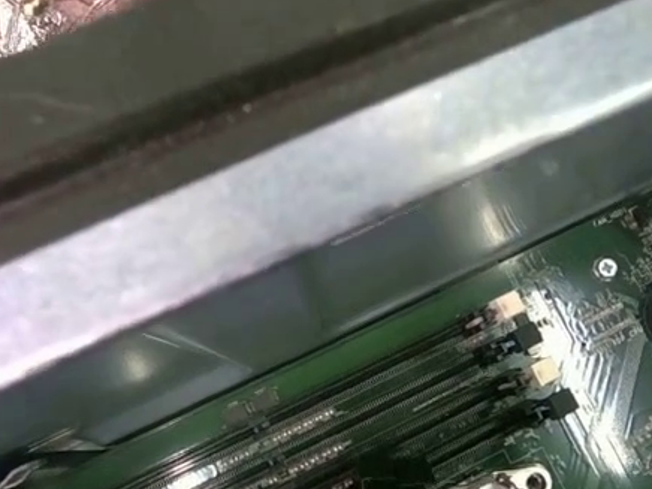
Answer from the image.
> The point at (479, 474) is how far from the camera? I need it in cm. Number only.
17.1
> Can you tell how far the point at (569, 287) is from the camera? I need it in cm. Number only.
18.6
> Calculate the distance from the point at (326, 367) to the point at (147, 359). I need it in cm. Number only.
7.1
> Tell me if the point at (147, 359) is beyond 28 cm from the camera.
no
